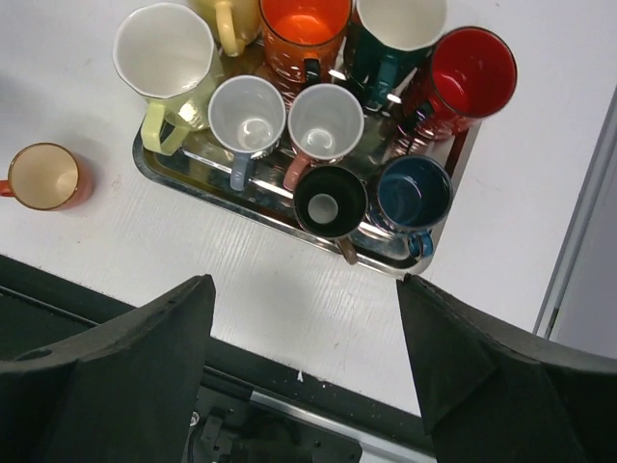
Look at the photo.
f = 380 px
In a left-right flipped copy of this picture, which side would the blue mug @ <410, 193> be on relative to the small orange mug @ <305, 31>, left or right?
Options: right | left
left

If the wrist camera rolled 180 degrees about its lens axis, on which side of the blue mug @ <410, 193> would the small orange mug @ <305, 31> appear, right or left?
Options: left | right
right

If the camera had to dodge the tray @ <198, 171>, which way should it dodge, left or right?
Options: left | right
right

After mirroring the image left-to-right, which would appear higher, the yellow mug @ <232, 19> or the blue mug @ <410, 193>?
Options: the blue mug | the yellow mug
the yellow mug

